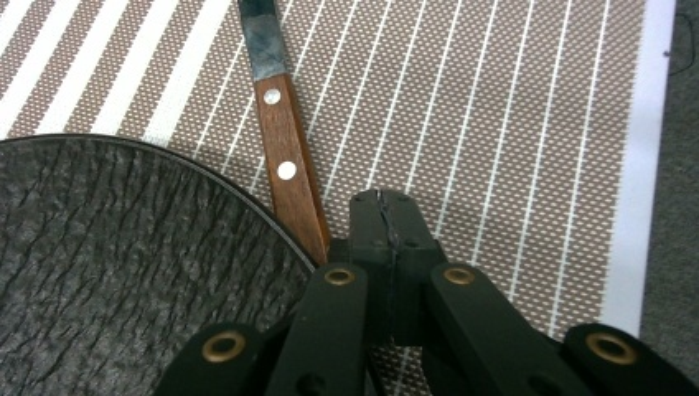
What's the range from the camera to the surface at (343,195)?
About 4.7 inches.

Give me the range from the camera to the surface at (361,259).
About 2.9 inches.

Estimate how far from the lens the surface at (559,302) is.
About 4.1 inches.

Estimate how far from the lens the surface at (450,188) is.
About 4.6 inches.

Give the depth of the surface at (518,27) relative to the camera.
About 5.0 inches.

how far is it the surface at (518,27) to the surface at (343,195)
About 3.4 inches.

